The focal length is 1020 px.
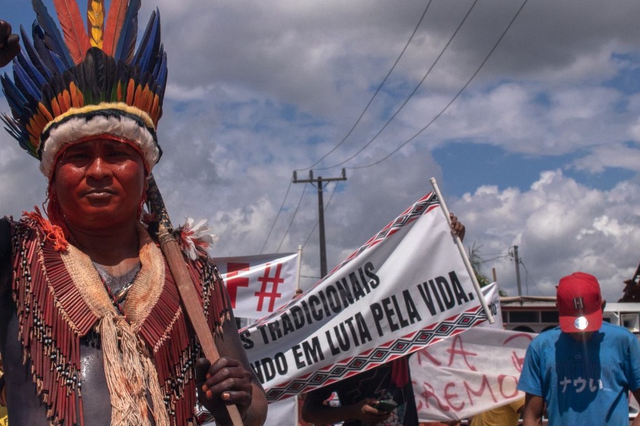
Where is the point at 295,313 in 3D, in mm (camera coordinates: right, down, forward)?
(-150, 613, 6204)

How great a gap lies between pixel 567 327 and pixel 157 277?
304cm

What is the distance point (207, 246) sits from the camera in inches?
122

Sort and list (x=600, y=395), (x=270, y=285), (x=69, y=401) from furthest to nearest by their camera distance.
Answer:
1. (x=270, y=285)
2. (x=600, y=395)
3. (x=69, y=401)

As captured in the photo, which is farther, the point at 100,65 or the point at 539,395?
the point at 539,395

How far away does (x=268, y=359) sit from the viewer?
621 centimetres

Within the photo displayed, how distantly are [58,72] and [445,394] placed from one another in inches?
201

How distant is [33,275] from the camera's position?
272cm

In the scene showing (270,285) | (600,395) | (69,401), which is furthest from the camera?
(270,285)

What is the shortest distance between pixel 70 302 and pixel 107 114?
52 centimetres

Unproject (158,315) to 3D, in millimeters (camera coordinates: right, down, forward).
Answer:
(-441, 281, 2787)

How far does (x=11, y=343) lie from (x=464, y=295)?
381 centimetres

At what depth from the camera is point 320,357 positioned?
19.8ft

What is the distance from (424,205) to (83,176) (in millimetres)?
3816

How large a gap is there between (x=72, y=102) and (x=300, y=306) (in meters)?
3.55

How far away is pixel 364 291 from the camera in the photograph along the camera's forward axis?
6187 millimetres

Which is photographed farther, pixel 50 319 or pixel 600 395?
pixel 600 395

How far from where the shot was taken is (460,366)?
7494mm

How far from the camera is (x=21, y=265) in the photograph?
2737 mm

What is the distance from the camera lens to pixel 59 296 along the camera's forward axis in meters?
2.71

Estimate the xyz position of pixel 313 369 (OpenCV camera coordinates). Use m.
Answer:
(-0.04, 0.92, 6.03)

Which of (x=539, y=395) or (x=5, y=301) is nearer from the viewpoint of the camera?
(x=5, y=301)

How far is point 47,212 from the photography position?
2.98m
